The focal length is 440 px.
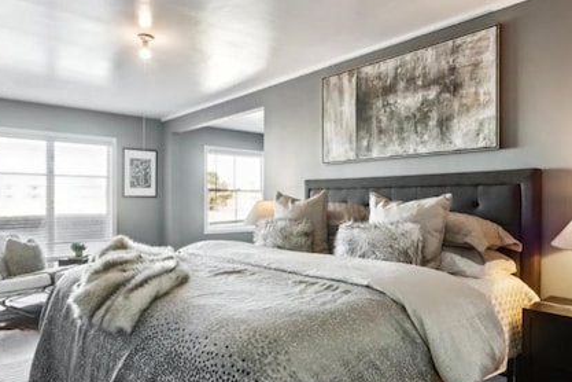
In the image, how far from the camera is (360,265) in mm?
2242

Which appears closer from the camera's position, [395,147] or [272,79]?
[395,147]

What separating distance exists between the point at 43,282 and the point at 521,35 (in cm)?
478

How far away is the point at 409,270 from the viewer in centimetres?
210

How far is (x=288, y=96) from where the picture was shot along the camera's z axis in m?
4.62

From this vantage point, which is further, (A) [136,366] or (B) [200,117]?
(B) [200,117]

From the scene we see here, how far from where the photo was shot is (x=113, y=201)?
6.47m

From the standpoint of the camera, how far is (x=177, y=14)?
3092 mm

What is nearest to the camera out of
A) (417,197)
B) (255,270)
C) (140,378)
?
(140,378)

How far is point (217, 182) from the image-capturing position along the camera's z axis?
7.50m

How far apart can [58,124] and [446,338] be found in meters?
5.83

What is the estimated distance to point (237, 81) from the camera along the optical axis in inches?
190

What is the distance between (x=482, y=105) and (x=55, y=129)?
17.6 feet

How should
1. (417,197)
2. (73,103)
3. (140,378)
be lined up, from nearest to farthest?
1. (140,378)
2. (417,197)
3. (73,103)

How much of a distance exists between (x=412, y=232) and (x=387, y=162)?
3.84 feet

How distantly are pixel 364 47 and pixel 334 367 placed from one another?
295cm

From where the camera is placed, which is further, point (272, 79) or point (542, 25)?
point (272, 79)

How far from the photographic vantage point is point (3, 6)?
2941mm

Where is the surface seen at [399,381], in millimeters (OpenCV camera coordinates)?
(436, 728, 1642)

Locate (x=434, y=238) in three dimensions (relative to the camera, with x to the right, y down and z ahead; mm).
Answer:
(904, 292, 2648)

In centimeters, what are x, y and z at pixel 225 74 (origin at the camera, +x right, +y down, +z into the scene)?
(-62, -119, 456)

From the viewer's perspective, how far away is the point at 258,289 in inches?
77.5

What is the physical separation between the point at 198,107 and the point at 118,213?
6.58 ft
